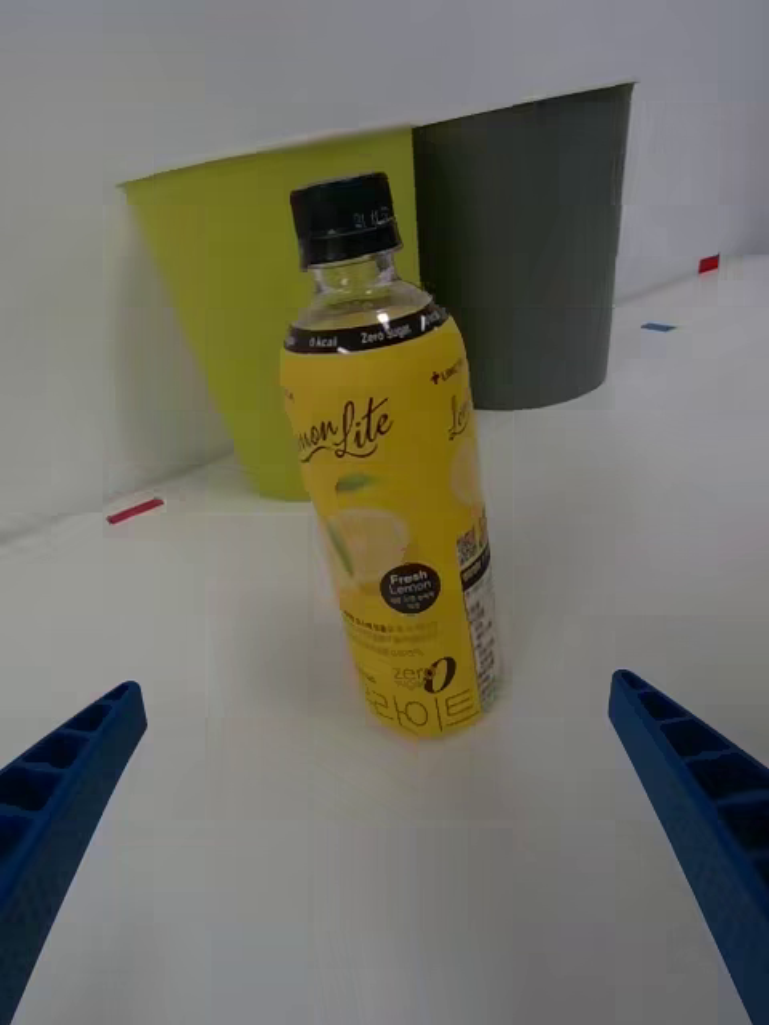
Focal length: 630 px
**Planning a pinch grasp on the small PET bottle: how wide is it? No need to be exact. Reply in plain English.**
roughly 0.06 metres

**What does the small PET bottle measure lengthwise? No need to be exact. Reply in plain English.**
0.20 metres.

